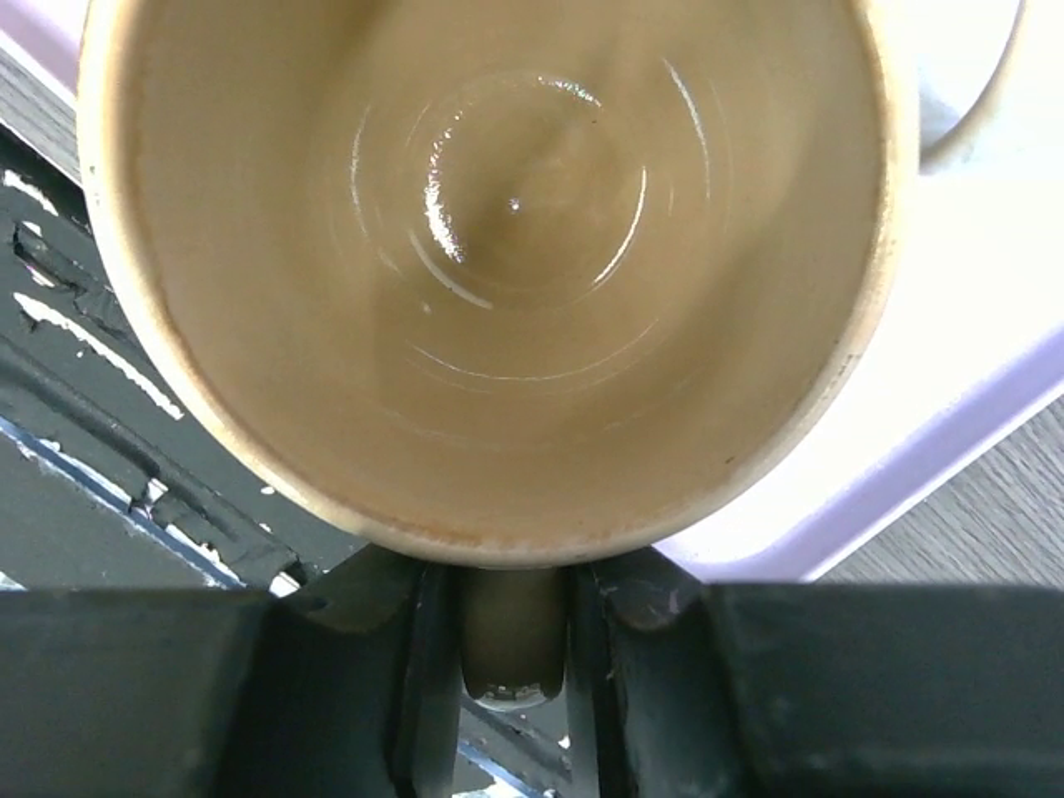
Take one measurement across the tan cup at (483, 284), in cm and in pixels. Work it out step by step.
True size ≈ 8.8 cm
Opposite edges: (113, 284), (888, 284)
Size in pixels = 888 - 113 = 775 px
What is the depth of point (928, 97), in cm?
13.9
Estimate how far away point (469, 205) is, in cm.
13.6
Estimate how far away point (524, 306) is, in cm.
13.7
